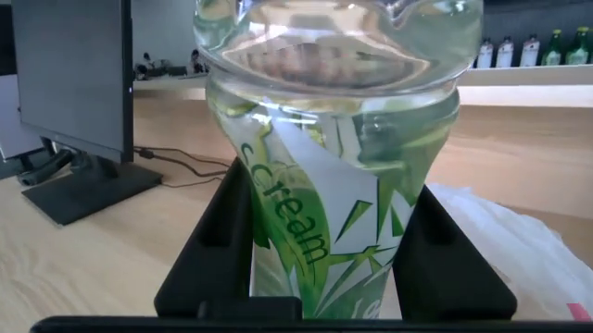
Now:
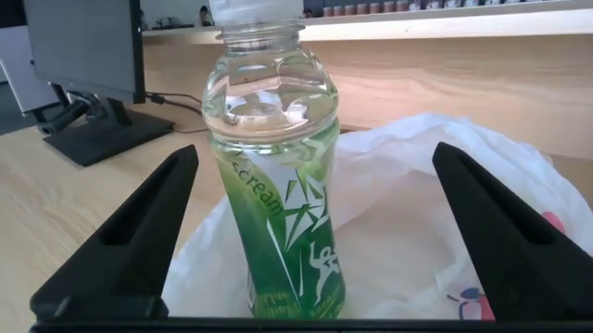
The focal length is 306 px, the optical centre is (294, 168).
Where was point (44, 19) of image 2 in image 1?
[35, 73]
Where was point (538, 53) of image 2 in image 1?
[523, 116]
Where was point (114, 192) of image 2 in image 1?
[94, 257]
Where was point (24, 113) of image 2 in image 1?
[6, 159]
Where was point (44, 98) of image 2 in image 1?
[30, 143]
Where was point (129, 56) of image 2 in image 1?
[119, 116]
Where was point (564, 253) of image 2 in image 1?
on the gripper
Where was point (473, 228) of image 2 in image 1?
on the gripper
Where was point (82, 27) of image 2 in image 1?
[73, 83]
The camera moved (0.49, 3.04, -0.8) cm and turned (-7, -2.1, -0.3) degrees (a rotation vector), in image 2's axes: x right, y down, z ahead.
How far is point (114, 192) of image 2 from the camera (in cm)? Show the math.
Same point in image 1: (94, 257)
Lens distortion: small
With the camera's turn undone = (94, 257) rotated by (7, 2.1, 0.3) degrees = (114, 215)
Shift in y = 215 - 192 = 23 px
Pixels from centre = 215 - 168 = 47 px
Depth = (focal length · move down - pixels from centre · move ahead) / shift = (306 · 3.04 - 47 · (-0.8)) / 23 = (930.24 - (-37.6)) / 23 = 967.84 / 23 = 42.1 cm
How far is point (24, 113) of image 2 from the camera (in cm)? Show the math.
Same point in image 1: (6, 159)
Lens distortion: small
With the camera's turn undone = (6, 159) rotated by (7, 2.1, 0.3) degrees = (24, 121)
Shift in y = 121 - 113 = 8 px, too small to triangulate
Depth ≈ 96.3 cm
